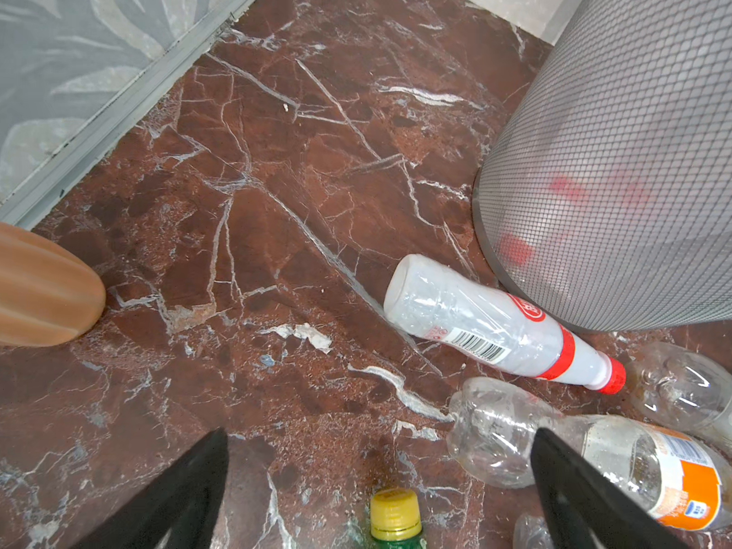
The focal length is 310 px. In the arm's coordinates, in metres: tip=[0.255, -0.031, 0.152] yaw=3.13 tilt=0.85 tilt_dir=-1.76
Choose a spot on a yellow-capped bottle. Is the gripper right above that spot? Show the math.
Yellow-capped bottle: at (396, 524)
Spot straight below the gripper: (334, 421)
Offset right in the image ≈ 0.034 m
Offset up in the image ≈ -0.050 m
Image right, in the arm's axes = (cos(yaw), sin(yaw)) = (cos(3.13), sin(3.13)) = (-1.000, 0.012)
Image up, in the arm's axes = (-sin(yaw), cos(yaw)) = (-0.012, -1.000)
Move = offset right * image right + offset up * image up = 0.034 * (-1.000, 0.012) + (-0.050) * (-0.012, -1.000) = (-0.033, 0.050) m
New position = tip + move = (0.255, -0.031) + (-0.033, 0.050) = (0.222, 0.019) m
Distance to move = sqrt((-0.033)^2 + 0.050^2) = 0.060 m
Lined up (within 0.02 m)? 0.060 >= 0.02, so no
